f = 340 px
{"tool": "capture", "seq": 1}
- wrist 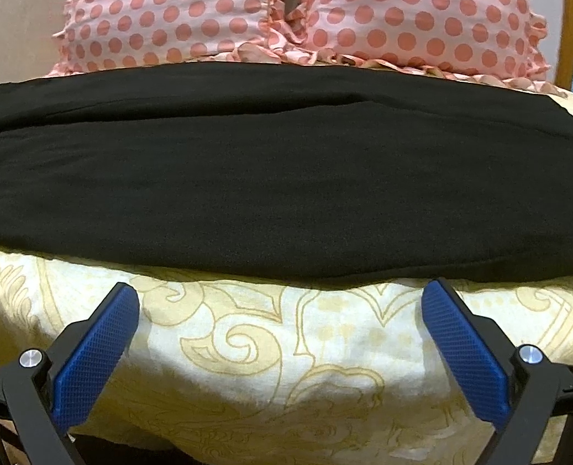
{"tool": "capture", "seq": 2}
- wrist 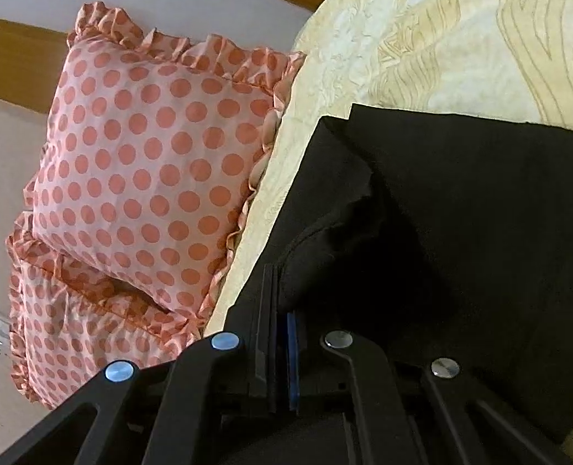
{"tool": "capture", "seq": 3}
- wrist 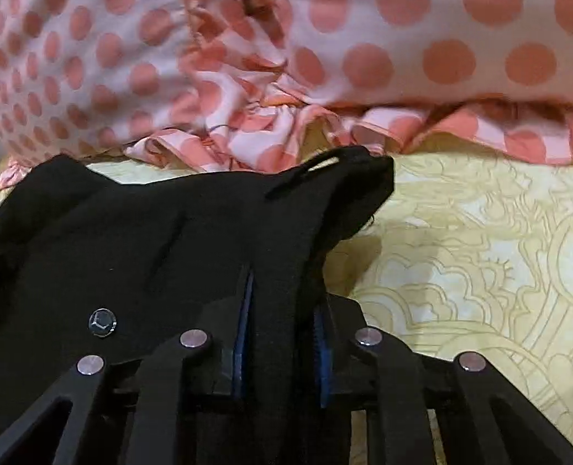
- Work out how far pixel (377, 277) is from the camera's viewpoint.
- 14.4 centimeters
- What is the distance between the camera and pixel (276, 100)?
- 21.4 centimeters
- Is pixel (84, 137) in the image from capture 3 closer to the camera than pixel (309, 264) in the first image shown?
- nope
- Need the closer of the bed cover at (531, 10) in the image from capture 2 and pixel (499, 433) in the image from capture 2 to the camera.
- pixel (499, 433) in the image from capture 2
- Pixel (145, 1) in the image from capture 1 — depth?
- 43.0 centimeters
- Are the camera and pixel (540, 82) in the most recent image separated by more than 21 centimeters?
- nope
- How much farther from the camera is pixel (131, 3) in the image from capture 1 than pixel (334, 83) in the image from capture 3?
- 24.8 centimeters
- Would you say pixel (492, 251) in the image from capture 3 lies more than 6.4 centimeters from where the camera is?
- yep
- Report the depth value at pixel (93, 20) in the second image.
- 44.1 centimeters
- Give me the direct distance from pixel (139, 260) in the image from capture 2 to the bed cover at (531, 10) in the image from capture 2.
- 50.6 centimeters
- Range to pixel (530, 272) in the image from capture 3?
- 11.7 centimeters
